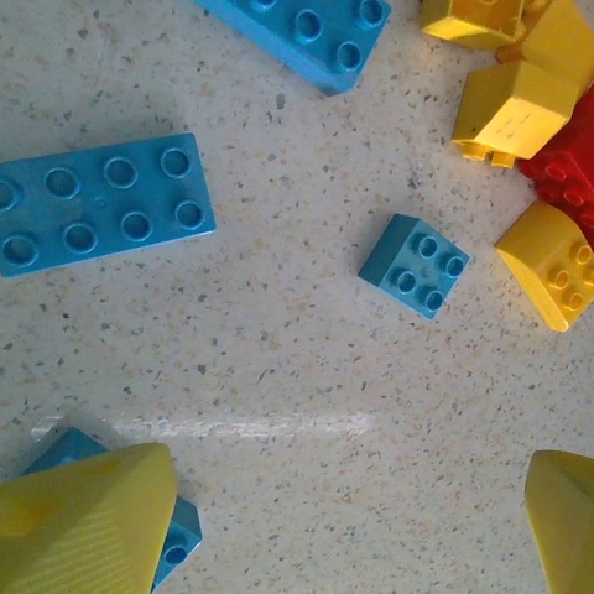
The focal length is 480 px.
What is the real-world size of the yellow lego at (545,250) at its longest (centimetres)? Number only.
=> 5.6
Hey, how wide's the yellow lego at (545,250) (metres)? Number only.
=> 0.034
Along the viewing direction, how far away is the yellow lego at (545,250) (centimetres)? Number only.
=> 21.9
